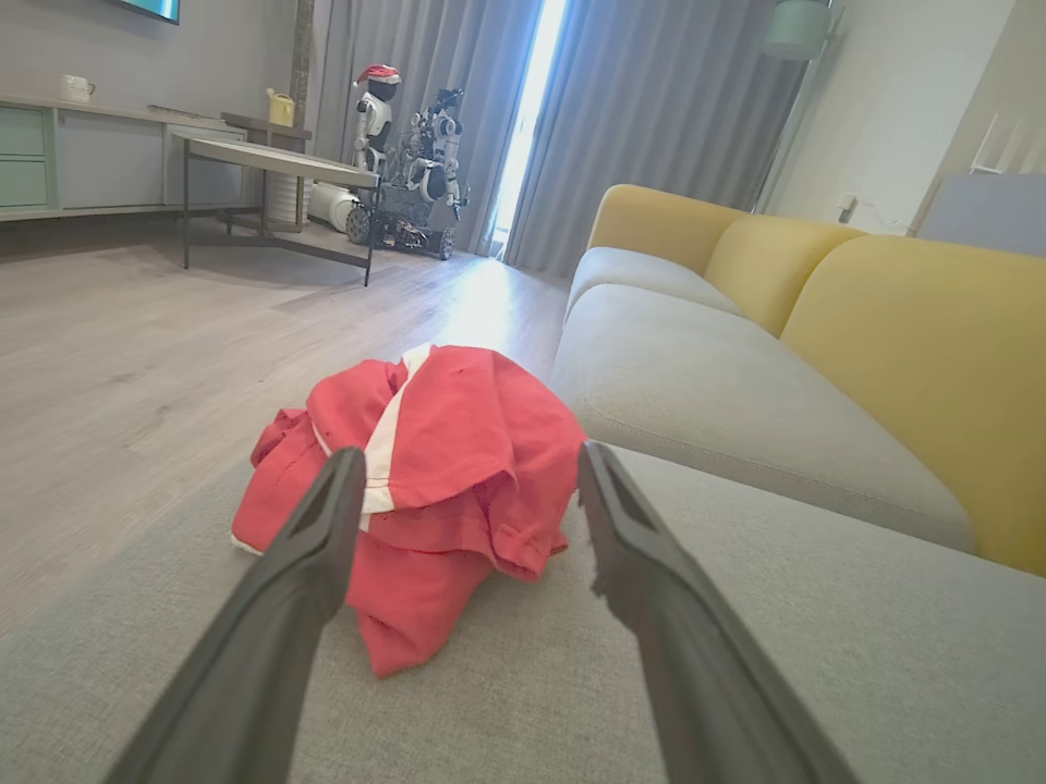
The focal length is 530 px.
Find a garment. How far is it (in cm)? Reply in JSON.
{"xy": [424, 479], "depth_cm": 26.7}
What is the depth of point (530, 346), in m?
2.078
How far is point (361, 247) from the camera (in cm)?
311.9
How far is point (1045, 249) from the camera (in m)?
1.107
